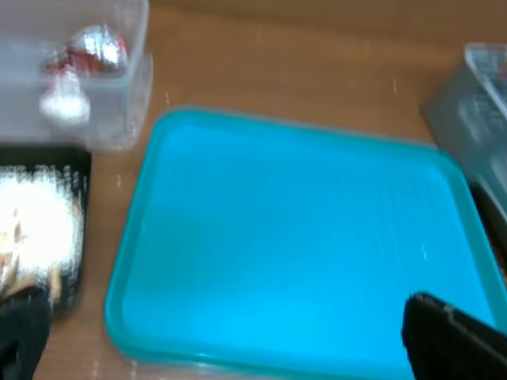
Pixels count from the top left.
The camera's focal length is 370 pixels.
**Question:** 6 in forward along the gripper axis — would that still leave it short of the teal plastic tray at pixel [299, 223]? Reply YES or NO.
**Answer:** YES

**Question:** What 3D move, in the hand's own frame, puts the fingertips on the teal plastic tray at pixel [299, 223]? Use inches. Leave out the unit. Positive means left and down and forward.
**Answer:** -3.2, 6.5, 11.3

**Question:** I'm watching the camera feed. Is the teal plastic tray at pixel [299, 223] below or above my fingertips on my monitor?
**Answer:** above

